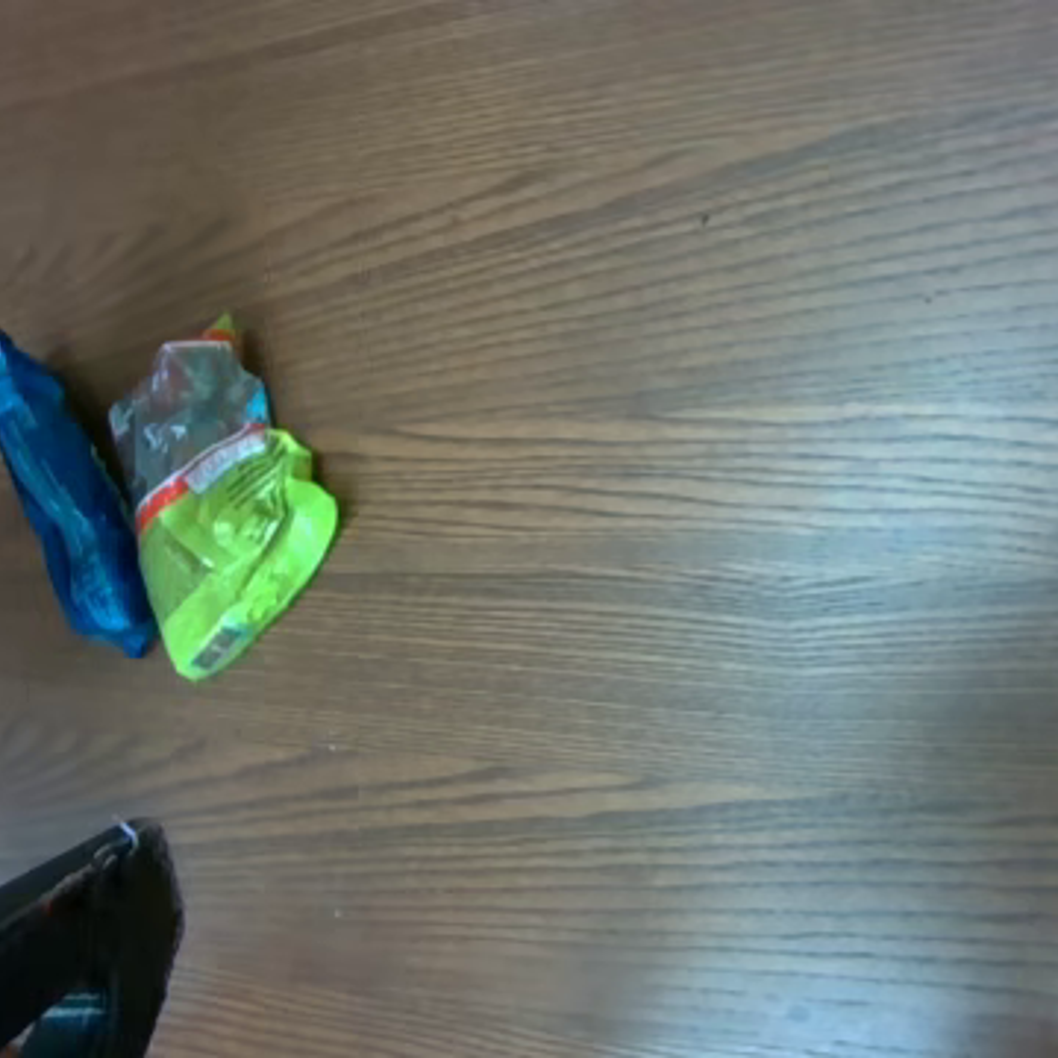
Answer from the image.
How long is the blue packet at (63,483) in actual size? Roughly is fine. Approximately 188 mm
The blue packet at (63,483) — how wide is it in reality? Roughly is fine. Approximately 45 mm
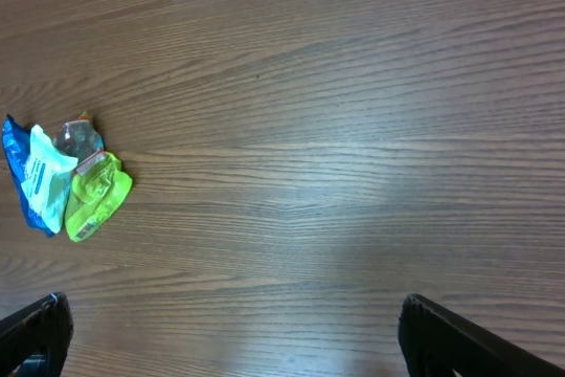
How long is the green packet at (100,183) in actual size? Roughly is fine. Approximately 112 mm
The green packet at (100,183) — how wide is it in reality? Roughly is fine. Approximately 73 mm
